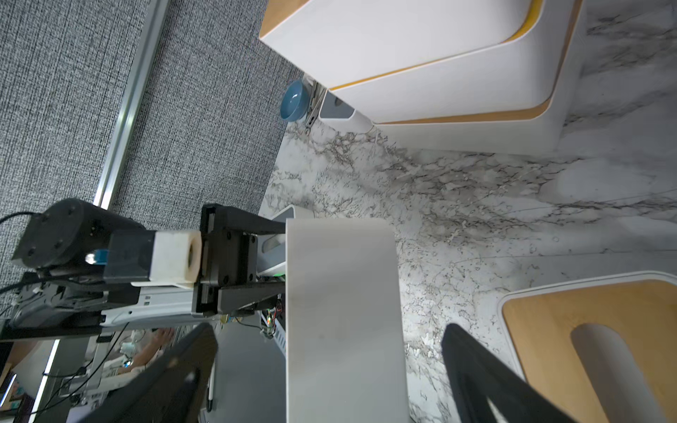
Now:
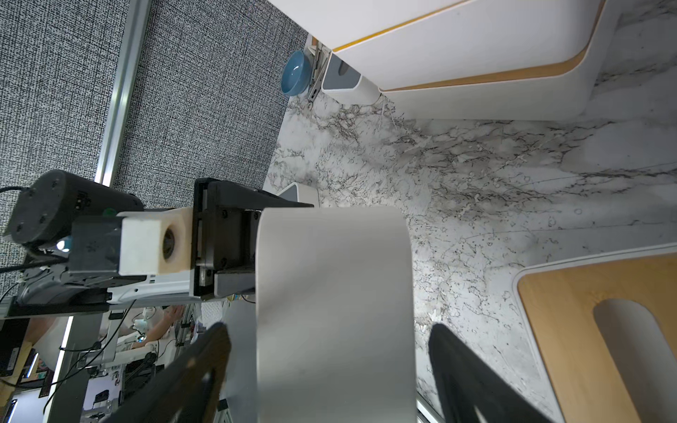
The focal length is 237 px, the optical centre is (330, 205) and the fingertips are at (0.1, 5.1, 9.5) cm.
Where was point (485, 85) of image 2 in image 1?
[465, 124]
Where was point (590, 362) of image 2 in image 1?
[571, 385]
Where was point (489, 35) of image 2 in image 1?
[465, 86]
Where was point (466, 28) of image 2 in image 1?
[444, 80]
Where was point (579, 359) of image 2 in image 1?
[560, 381]
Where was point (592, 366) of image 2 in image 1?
[572, 389]
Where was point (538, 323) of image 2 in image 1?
[522, 346]
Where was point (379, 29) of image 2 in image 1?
[368, 76]
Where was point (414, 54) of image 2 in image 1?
[400, 96]
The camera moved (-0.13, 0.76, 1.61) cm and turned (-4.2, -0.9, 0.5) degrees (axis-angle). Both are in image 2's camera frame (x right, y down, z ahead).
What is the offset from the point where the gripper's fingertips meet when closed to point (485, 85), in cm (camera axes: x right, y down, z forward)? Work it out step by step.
In image 1: (465, 124)
Lens distortion: small, but non-square pixels can throw off triangulation
Depth by eye ≈ 23.7 cm
Right of the camera ≈ 15.6 cm
Down from the camera ≈ -11.2 cm
Offset = (right, down, depth) - fingertips = (15.6, -11.2, 23.7) - (0.1, 5.1, 9.5) = (15.5, -16.3, 14.2) cm
Between the fingers? no
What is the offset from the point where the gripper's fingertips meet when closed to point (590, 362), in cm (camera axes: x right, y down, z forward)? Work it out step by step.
In image 1: (571, 385)
Lens distortion: small
Corrected for the turn = (571, 385) rotated by (4.2, 0.9, -0.5) degrees = (568, 360)
Shift in x = 568 - 590 = -22 px
Pixels from centre = 568 - 330 = 238 px
Depth = (focal length × move right - pixels from centre × move ahead) / shift = (237 × (-0.13) - 238 × 1.61) / (-22) = (-30.81 - 383.18) / (-22) = -413.99 / (-22) = 18.8 cm
Right of the camera ≈ 20.7 cm
Down from the camera ≈ 11.7 cm
Offset = (right, down, depth) - fingertips = (20.7, 11.7, 18.8) - (0.1, 5.1, 9.5) = (20.6, 6.6, 9.3) cm
Between the fingers? no
